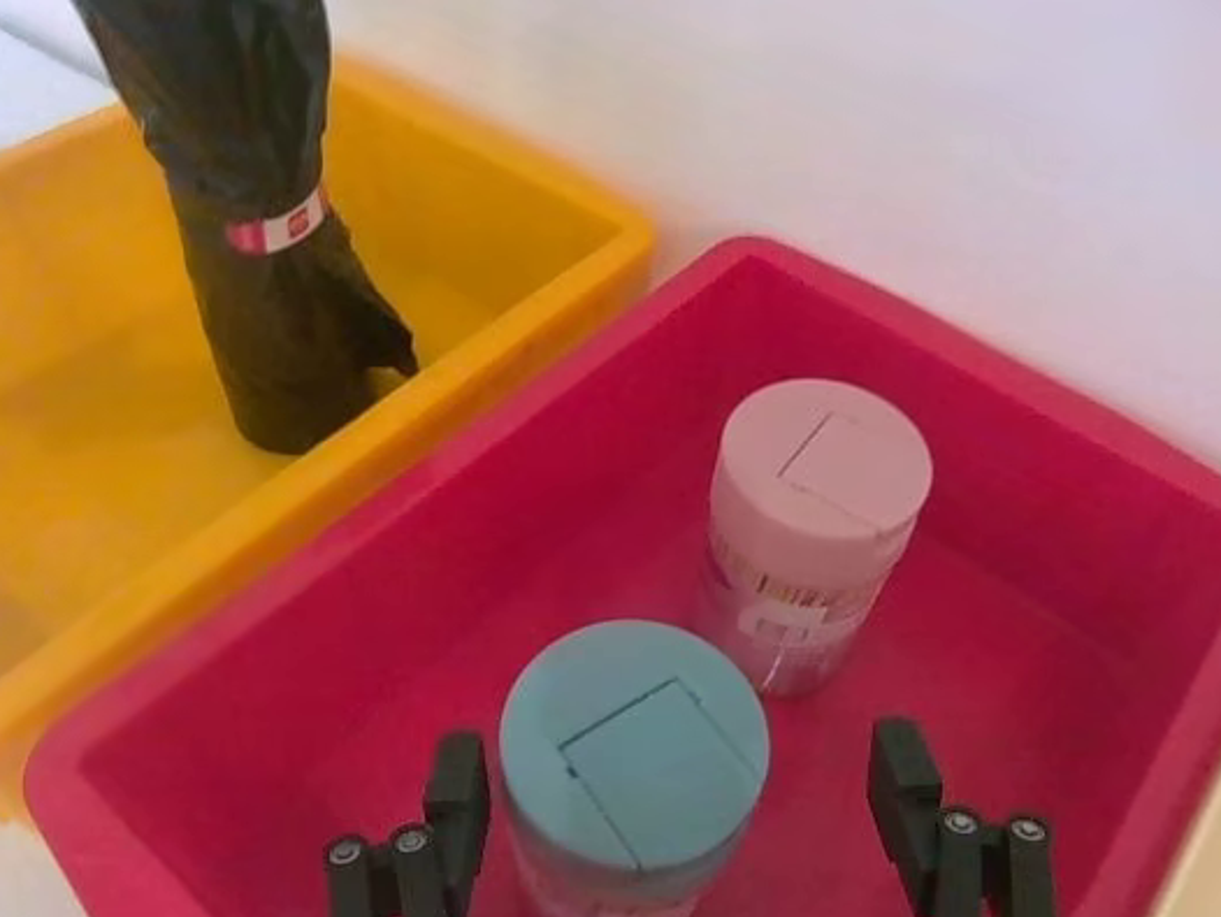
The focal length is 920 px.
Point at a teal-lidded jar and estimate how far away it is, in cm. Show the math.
Location: (630, 730)
Endpoints: (506, 791), (767, 770)
Size in the image = √((767 − 506)² + (791 − 770)²) = 262 px
Physical size ≈ 4.6 cm
Distance from the camera = focal length × physical size ÷ size in the image = 920 × 4.6 ÷ 262 = 16.2 cm
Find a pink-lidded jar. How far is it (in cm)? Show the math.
Location: (820, 481)
Endpoints: (711, 499), (887, 571)
Size in the image = √((887 − 711)² + (571 − 499)²) = 190 px
Physical size ≈ 4.4 cm
Distance from the camera = focal length × physical size ÷ size in the image = 920 × 4.4 ÷ 190 = 21.3 cm
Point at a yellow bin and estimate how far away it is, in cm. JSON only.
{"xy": [84, 500], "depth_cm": 28.8}
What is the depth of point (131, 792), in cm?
18.2
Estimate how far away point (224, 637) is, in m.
0.19
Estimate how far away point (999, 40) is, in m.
0.22
